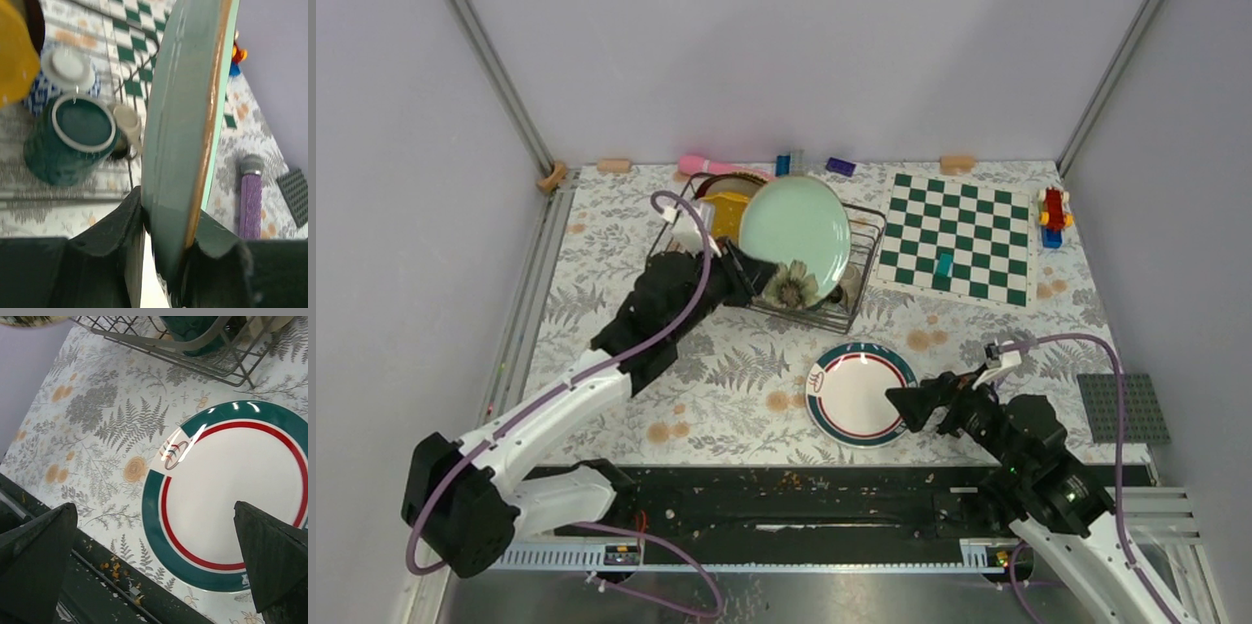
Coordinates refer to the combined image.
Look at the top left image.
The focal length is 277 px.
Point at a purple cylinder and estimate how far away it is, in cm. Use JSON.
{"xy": [250, 200], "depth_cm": 54.0}
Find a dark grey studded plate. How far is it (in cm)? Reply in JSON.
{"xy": [296, 196], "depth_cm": 70.1}
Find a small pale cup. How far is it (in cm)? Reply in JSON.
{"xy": [130, 125], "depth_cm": 36.8}
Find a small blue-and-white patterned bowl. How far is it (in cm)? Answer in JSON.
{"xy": [64, 67], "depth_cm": 33.8}
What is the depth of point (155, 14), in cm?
63.0
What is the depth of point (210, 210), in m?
0.51
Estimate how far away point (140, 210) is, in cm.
11.1
